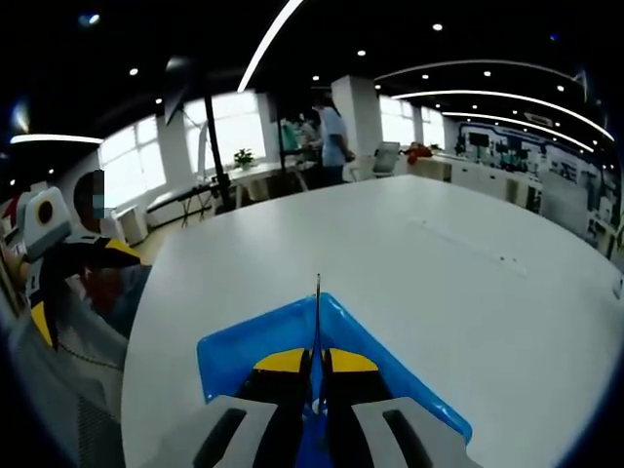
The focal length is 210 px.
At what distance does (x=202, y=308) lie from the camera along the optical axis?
0.806ft

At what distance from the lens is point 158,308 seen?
24.5 centimetres

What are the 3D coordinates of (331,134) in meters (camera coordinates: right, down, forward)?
(0.153, -1.038, 1.652)

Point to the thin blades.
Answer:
(317, 303)

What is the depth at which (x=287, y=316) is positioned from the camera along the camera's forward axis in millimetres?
169

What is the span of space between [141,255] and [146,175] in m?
1.887

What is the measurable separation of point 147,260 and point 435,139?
731.1 centimetres

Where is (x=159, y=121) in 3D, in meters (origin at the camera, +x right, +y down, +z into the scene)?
(-3.111, -2.550, 2.615)

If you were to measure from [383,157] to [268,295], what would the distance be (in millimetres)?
2158

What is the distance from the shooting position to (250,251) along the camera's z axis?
1.262 feet

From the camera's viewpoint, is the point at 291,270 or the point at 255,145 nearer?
the point at 291,270

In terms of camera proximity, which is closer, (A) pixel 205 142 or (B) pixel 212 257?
(B) pixel 212 257

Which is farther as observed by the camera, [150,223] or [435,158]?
[150,223]

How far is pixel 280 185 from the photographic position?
8.339ft

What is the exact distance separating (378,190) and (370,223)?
32.4 cm

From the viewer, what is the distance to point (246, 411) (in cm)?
4.6

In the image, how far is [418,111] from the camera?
4.423 metres

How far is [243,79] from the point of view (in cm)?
256.0
